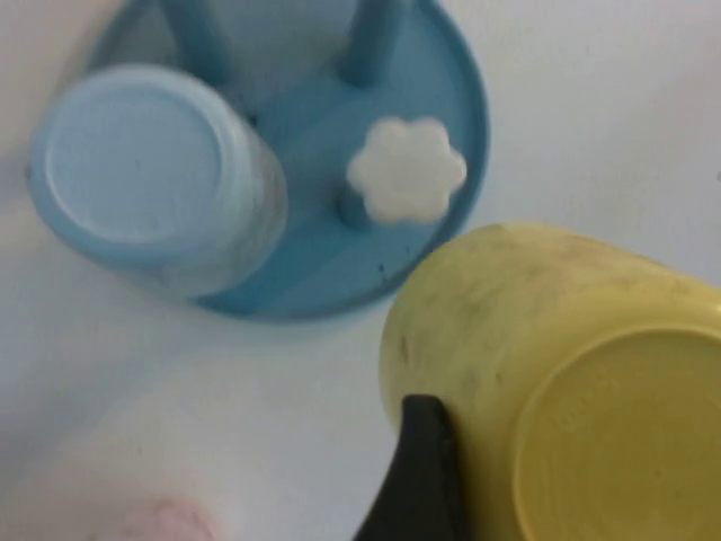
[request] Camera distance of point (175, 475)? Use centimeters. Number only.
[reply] 33.9
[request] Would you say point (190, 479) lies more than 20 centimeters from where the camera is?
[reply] yes
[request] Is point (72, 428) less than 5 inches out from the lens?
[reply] no
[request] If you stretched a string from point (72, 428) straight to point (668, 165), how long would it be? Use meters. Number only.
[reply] 0.329
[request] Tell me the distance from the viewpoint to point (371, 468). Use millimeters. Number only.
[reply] 346
